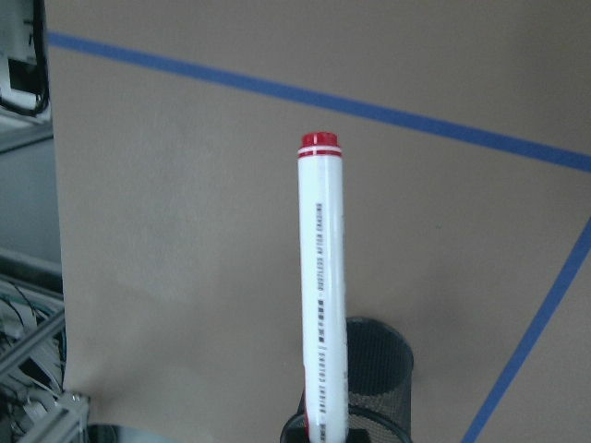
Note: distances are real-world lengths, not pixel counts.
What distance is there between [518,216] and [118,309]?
0.361m

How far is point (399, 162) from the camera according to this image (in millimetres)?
295

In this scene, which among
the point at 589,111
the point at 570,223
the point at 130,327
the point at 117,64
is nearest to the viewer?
the point at 589,111

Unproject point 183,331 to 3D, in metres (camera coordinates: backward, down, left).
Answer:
(-0.410, 0.104, 0.107)

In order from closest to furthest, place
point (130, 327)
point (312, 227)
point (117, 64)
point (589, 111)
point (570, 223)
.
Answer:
point (312, 227) < point (589, 111) < point (570, 223) < point (117, 64) < point (130, 327)

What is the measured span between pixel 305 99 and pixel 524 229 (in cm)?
17.4

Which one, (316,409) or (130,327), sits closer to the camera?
(316,409)

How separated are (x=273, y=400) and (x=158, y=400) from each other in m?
0.134

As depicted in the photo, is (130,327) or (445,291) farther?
(130,327)

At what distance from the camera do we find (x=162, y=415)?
0.467m

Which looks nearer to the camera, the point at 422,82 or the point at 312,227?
the point at 312,227

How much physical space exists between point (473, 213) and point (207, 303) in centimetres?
23.6

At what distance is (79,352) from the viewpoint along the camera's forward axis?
1.515 feet

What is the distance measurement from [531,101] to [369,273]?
0.161 m

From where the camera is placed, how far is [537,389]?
34.2 centimetres

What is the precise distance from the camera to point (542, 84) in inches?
9.98

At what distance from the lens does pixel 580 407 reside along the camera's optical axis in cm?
33.9

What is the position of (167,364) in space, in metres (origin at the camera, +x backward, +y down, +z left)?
(-0.434, 0.143, 0.129)

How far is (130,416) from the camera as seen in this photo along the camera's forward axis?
0.482m

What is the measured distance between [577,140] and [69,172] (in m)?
0.382

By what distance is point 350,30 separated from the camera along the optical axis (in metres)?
0.266

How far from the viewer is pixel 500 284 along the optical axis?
31.4cm

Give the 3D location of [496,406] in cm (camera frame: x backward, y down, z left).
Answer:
(-35.7, 15.3, -16.8)
